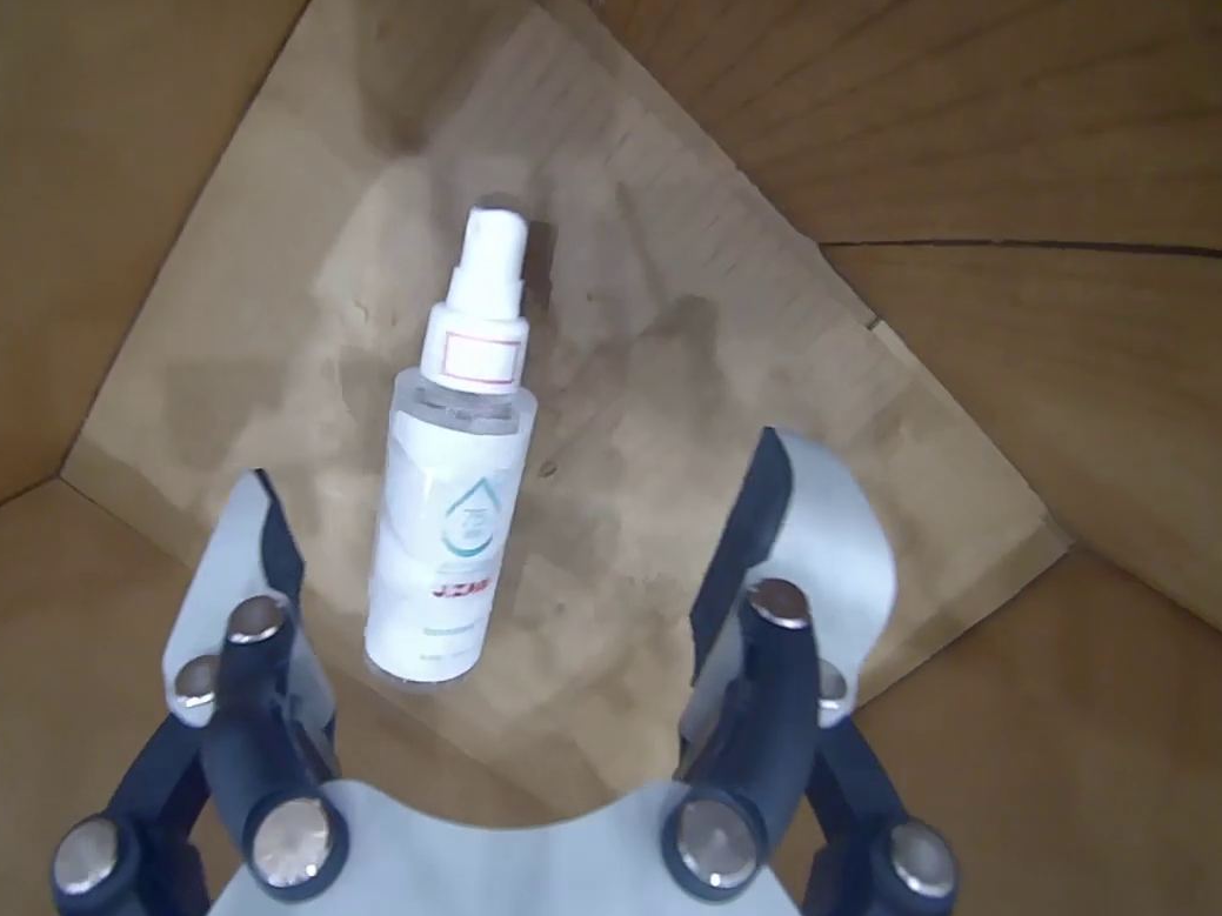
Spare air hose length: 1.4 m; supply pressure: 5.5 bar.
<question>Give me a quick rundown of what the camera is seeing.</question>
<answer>A white and clear spray bottle is lying on the brown bottom of what looks like a cardboard box, with brown walls around it. Two gripper fingers with dark links and pale tips reach in from the bottom of the frame. The fingers are open and aren't holding anything.</answer>
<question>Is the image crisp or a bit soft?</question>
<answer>A bit soft, fine print is blurry</answer>
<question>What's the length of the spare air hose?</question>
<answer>1.4 m</answer>
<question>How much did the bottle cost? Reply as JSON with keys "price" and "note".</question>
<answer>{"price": null, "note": "can't tell the price from the photo"}</answer>
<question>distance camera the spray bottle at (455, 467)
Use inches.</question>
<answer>5.3</answer>
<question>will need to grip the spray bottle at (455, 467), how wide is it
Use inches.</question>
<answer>1.3</answer>
